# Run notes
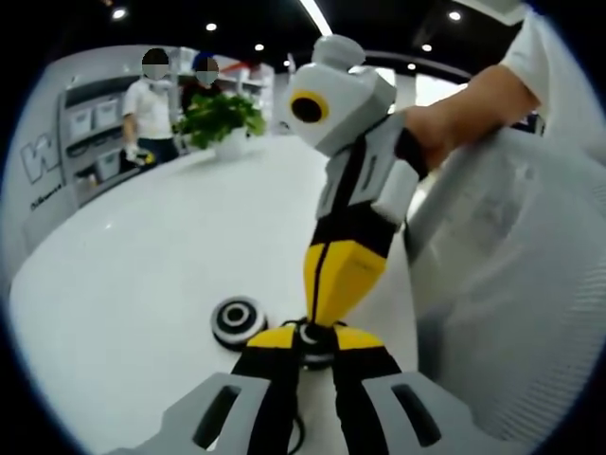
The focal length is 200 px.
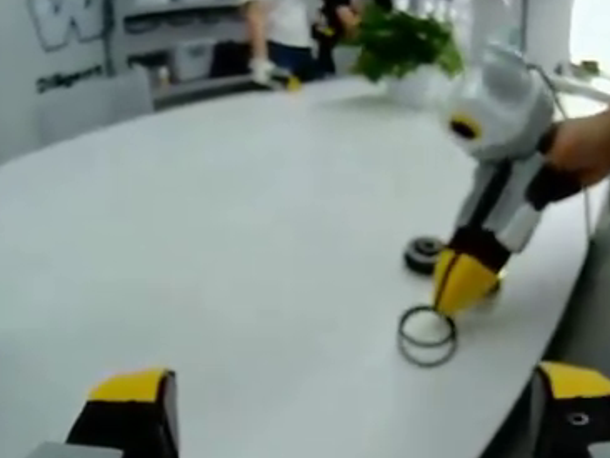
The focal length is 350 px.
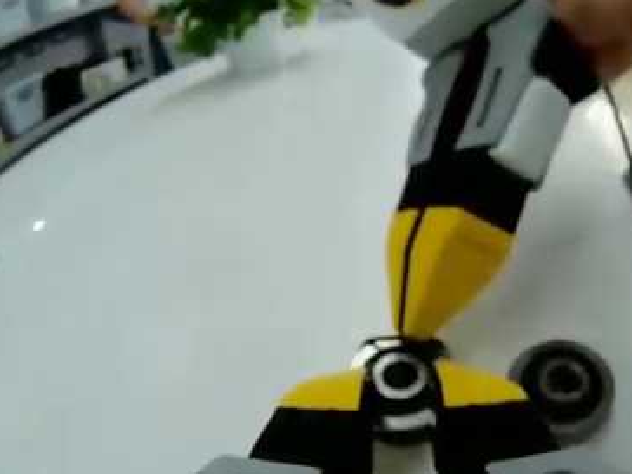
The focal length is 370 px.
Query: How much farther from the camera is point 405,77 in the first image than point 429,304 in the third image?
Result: 318.9 centimetres
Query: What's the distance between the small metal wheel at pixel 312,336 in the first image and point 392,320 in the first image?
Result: approx. 7.2 centimetres
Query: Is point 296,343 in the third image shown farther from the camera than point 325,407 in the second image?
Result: no
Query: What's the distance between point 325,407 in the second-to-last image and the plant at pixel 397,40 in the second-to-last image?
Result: approx. 89.7 centimetres
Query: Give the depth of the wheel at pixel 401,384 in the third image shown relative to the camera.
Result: approx. 11.7 centimetres
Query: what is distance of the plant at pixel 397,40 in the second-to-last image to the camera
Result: approx. 82.1 centimetres
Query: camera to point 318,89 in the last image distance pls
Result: approx. 51.9 centimetres
